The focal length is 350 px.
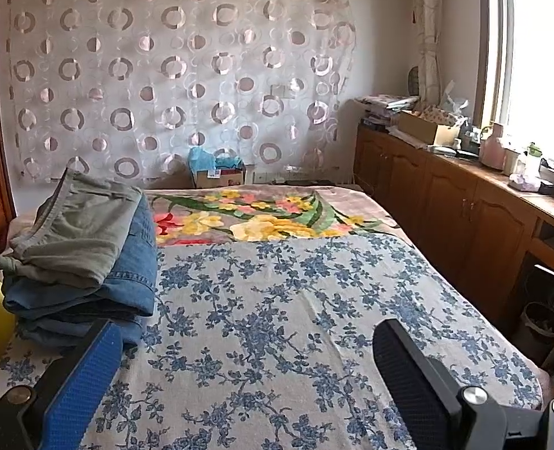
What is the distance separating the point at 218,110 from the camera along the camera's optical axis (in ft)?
6.584

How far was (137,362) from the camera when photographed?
12.88 inches

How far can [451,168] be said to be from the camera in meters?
1.580

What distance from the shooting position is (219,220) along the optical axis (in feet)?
3.958

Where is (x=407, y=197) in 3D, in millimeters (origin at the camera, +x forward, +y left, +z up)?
(1899, -748, 159)

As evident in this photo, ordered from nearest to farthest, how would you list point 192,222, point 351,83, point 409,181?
point 192,222 → point 409,181 → point 351,83

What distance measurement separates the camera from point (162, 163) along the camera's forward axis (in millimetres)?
2020

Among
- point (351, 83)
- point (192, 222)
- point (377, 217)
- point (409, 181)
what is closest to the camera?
point (192, 222)

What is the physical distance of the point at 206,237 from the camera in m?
1.077

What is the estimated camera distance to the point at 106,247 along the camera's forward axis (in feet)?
1.153

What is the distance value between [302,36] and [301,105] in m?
0.444

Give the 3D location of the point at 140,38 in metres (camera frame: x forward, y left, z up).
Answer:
(1.675, 0.754, 1.075)

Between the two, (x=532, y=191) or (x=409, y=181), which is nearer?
(x=532, y=191)

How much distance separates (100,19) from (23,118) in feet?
2.463

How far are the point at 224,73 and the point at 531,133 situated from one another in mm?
1807

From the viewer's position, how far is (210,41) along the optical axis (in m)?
1.812

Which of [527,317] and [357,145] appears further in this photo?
[357,145]

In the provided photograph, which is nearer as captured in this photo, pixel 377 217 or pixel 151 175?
pixel 377 217

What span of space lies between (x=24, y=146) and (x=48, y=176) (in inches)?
10.03

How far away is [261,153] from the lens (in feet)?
7.128

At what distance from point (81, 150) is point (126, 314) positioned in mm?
1866

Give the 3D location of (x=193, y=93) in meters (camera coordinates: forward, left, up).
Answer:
(1.916, 0.479, 0.780)

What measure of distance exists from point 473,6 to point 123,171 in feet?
7.731
